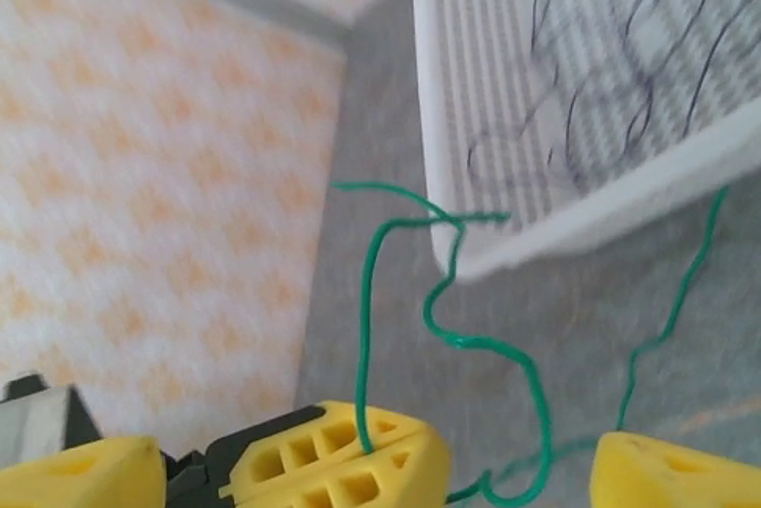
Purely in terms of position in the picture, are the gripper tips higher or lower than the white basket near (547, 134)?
lower
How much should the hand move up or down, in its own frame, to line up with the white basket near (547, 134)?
0.068 meters down
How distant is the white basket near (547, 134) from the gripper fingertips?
0.418 meters
